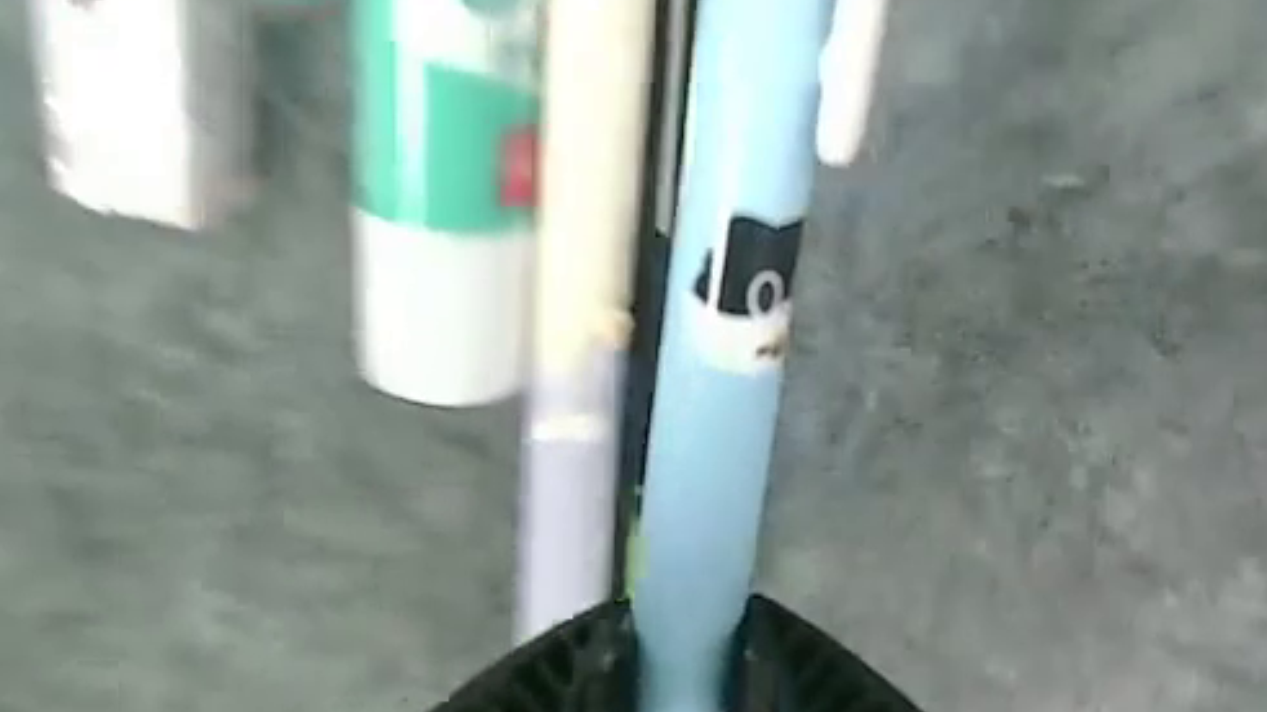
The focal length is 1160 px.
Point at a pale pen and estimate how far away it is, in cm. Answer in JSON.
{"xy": [576, 145], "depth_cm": 13.4}
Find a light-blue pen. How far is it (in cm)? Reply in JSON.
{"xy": [713, 349], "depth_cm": 11.5}
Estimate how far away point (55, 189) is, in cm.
15.5
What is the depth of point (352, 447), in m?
0.169
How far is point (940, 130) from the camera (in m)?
0.141
